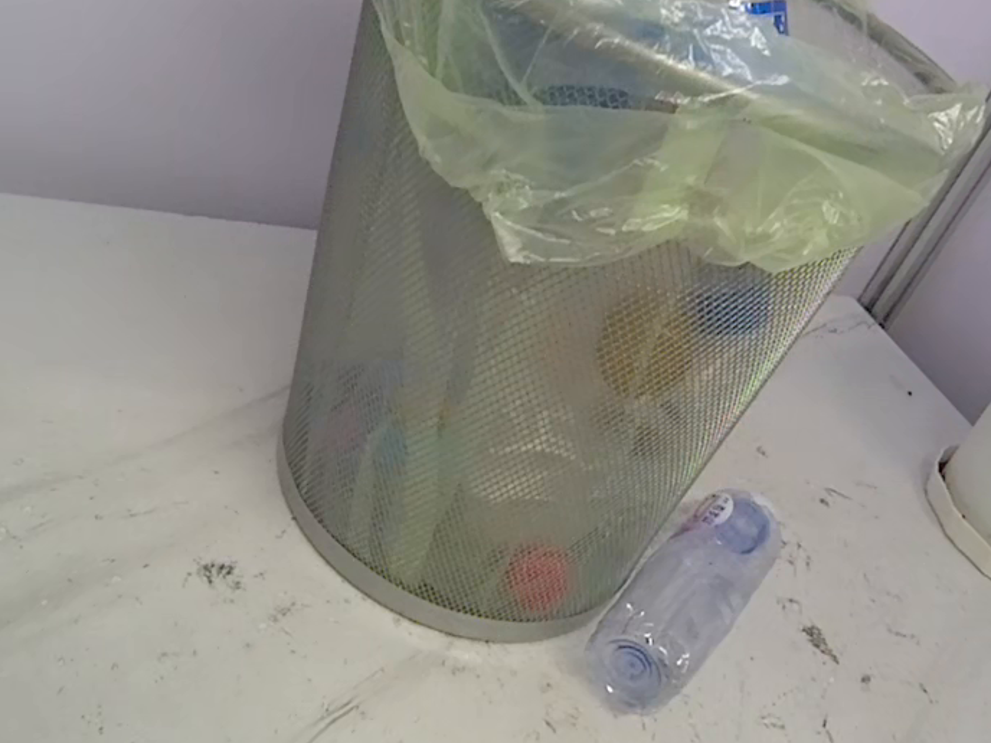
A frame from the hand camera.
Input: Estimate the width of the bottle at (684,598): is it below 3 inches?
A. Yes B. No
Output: A. Yes
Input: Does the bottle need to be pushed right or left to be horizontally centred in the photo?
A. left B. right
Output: A. left
